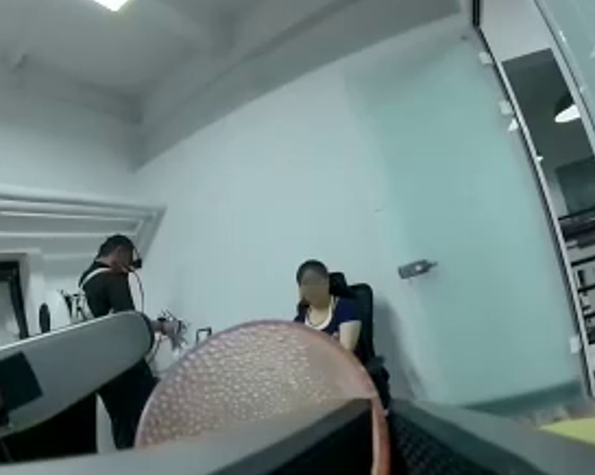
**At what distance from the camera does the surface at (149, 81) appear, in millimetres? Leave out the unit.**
2813

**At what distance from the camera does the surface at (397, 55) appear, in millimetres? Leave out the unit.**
1733

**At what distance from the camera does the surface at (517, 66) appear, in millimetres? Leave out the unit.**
1596

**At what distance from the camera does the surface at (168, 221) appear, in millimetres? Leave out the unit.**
2654

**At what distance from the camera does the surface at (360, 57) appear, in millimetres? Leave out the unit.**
1872

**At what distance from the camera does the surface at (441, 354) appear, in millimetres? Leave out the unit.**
1627

